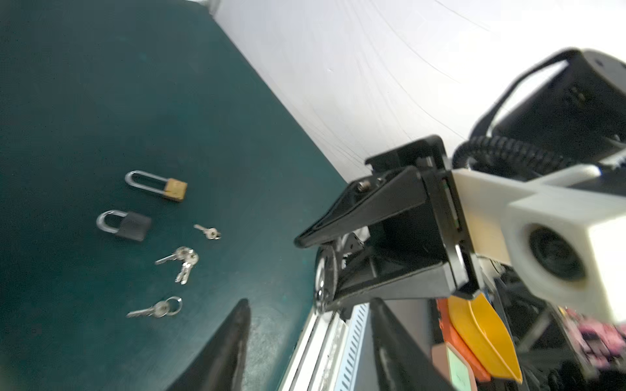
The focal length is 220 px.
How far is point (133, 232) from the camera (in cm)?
27.6
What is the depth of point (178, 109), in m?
0.418
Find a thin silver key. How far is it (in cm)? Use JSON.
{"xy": [183, 251], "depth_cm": 31.2}
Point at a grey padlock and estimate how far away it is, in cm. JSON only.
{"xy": [135, 224], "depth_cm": 28.1}
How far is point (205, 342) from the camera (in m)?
0.281
